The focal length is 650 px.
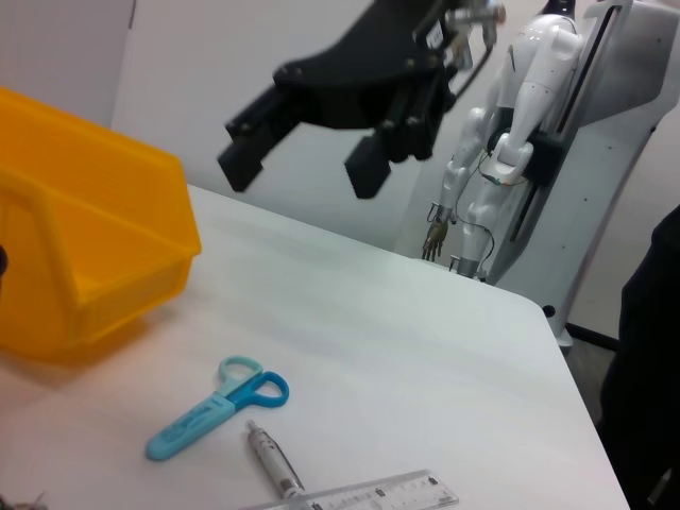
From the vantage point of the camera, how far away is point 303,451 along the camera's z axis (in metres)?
0.406

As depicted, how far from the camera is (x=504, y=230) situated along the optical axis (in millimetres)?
2004

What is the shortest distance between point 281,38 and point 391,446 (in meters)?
0.541

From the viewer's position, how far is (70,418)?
37.2cm

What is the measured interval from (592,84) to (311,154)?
1322 millimetres

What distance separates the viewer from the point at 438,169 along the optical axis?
100.39 inches

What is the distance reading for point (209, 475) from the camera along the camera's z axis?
0.362 m

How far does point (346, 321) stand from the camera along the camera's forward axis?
59.9 centimetres

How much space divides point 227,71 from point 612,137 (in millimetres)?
1450

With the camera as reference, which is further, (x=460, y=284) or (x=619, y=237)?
(x=619, y=237)

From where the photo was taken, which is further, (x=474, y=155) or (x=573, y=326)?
(x=573, y=326)

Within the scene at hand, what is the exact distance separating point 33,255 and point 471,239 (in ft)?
5.292

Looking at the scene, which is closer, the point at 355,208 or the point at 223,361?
the point at 223,361

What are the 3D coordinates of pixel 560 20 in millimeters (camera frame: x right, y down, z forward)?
(630, -656, 1808)

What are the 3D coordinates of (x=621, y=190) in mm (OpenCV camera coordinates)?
(864, -200, 1957)

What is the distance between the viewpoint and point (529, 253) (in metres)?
2.028

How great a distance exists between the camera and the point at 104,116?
0.820 metres
